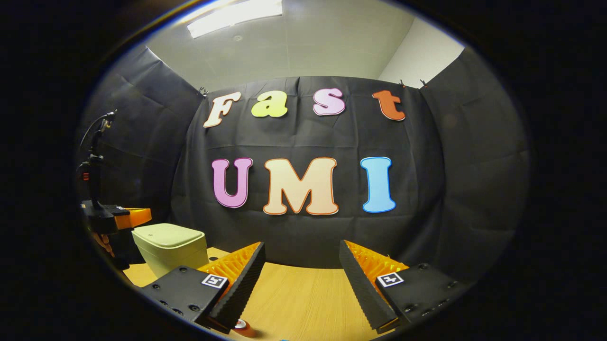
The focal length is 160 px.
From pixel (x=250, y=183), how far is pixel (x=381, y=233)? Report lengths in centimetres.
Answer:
I'd say 70.4 centimetres.
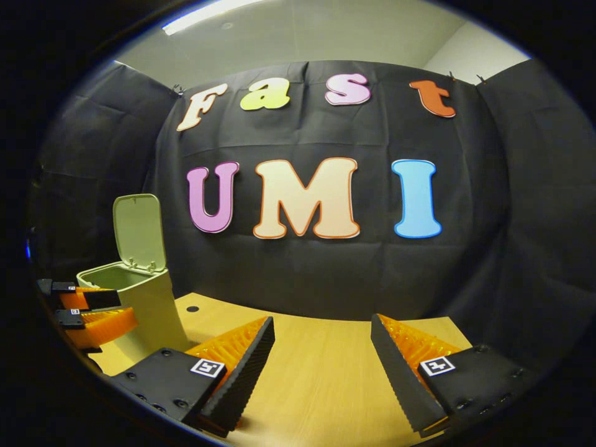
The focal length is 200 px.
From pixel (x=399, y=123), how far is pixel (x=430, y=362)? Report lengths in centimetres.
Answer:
I'd say 79.5 centimetres.
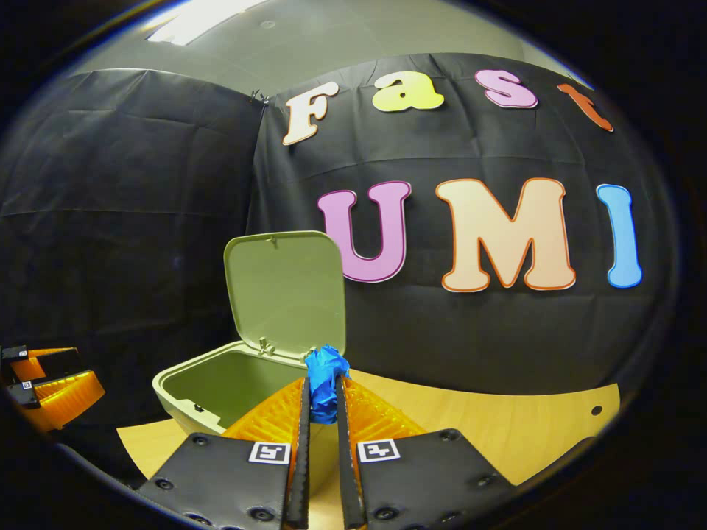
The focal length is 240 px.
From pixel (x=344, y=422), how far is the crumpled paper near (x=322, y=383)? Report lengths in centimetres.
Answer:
I'd say 4.2 centimetres.
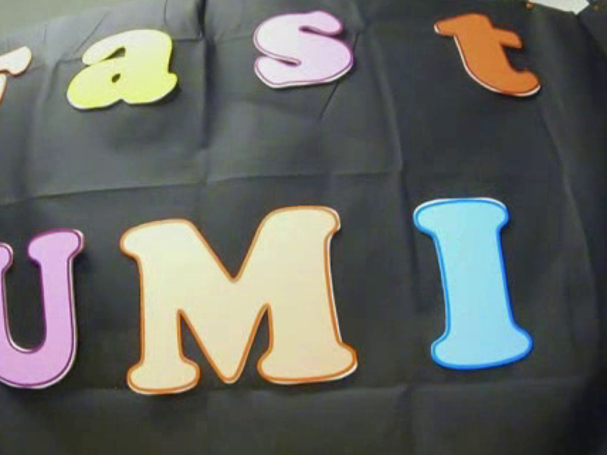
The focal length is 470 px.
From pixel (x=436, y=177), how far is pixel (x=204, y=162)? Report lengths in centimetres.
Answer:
I'd say 38.9 centimetres.
